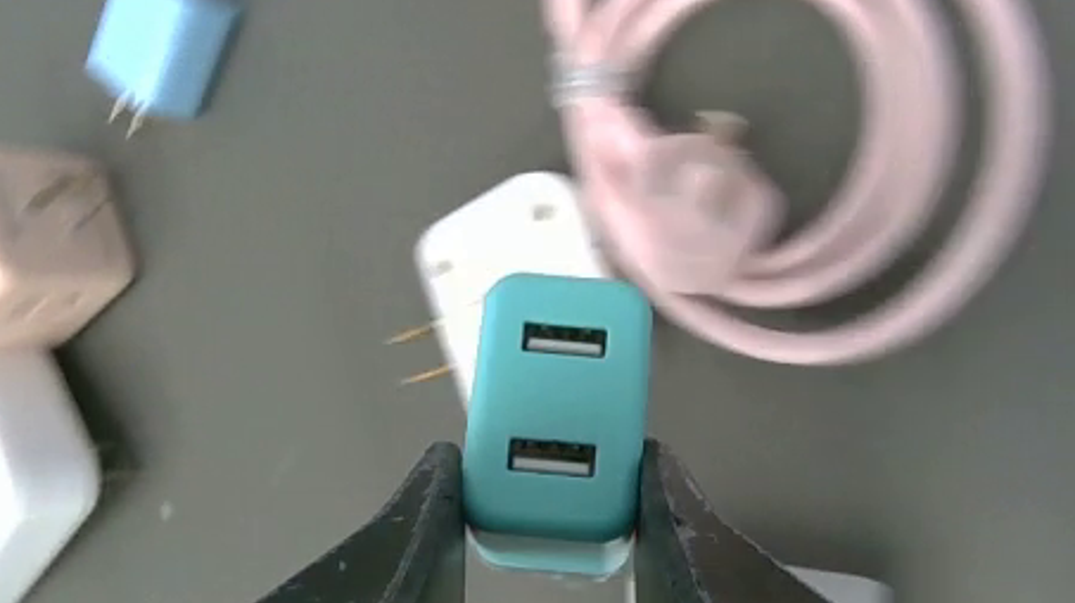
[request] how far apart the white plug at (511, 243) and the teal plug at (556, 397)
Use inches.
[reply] 4.8 inches.
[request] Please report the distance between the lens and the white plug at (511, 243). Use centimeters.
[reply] 25.3 centimeters.
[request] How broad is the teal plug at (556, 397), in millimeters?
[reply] 26 millimeters.
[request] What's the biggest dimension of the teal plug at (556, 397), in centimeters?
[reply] 4.6 centimeters.
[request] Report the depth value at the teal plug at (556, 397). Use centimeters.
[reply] 13.8 centimeters.
